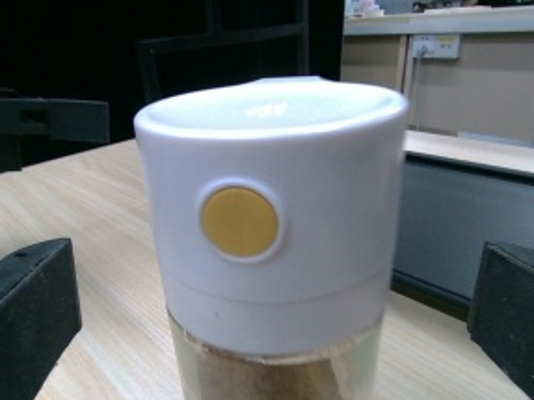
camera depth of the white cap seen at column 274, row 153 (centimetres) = 7.7
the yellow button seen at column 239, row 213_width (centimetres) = 1.6
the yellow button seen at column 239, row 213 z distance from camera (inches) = 3.3
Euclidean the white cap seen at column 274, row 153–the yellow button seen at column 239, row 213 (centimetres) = 1.5
